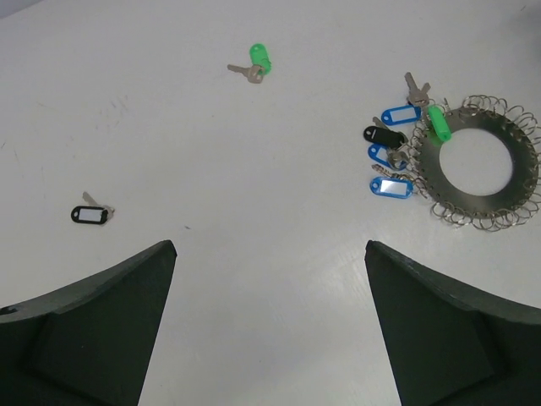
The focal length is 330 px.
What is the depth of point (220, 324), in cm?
36.9
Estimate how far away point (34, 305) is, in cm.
7.6
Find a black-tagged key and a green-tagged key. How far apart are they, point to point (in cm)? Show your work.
Black-tagged key: at (390, 139), depth: about 40.1 cm
Green-tagged key: at (438, 120), depth: about 39.1 cm
Gap across the image: about 5.8 cm
Depth gap = 40.1 - 39.1 = 1.0 cm
Straight-line distance = sqrt(gap across the image^2 + depth gap^2) = sqrt(5.8^2 + 1.0^2) = 5.9 cm
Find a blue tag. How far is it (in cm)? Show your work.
Position in the image: (382, 186)
Edge pixels: (370, 184), (413, 190)
Size in pixels = sqrt((413 - 370)^2 + (190 - 184)^2) = 43 px
Real size: about 4.9 cm
Distance from the camera = focal length * real size / size in pixels = 330 * 4.9 / 43 = 37.6 cm
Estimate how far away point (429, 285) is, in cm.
9.1
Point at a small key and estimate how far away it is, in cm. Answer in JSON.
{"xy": [252, 74], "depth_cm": 43.8}
